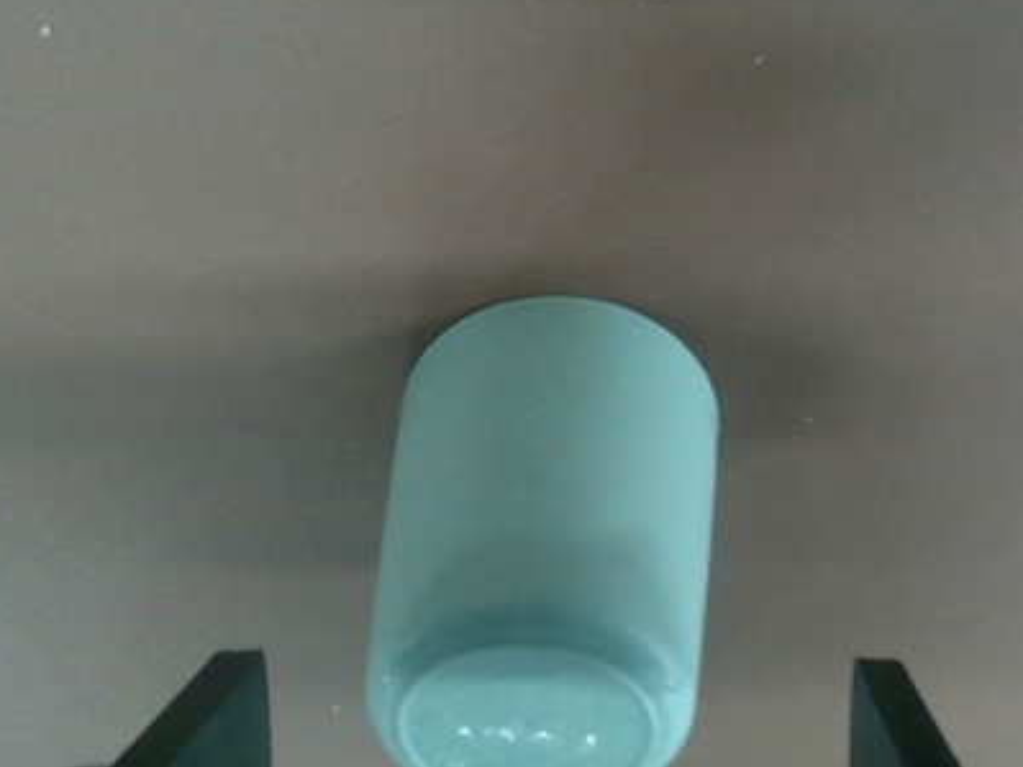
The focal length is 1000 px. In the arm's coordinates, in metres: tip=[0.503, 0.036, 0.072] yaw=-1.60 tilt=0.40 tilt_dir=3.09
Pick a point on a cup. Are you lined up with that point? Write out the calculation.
Cup: at (555, 522)
Going straight down, the gripper lands at: (569, 680)
Error right in the picture: about -0.003 m
Error up in the picture: about 0.018 m
Picture right, in the arm's axes = (cos(yaw), sin(yaw)) = (cos(-1.60), sin(-1.60)) = (-0.029, -1.000)
Picture up, in the arm's axes = (-sin(yaw), cos(yaw)) = (1.000, -0.029)
Move = error right * picture right + error up * picture up = -0.003 * (-0.029, -1.000) + 0.018 * (1.000, -0.029) = (0.018, 0.002) m
New position = tip + move = (0.503, 0.036) + (0.018, 0.002) = (0.521, 0.038) m
Distance to move = sqrt(0.018^2 + 0.002^2) = 0.018 m
Lined up (within 0.02 m)? 0.018 < 0.02, so yes
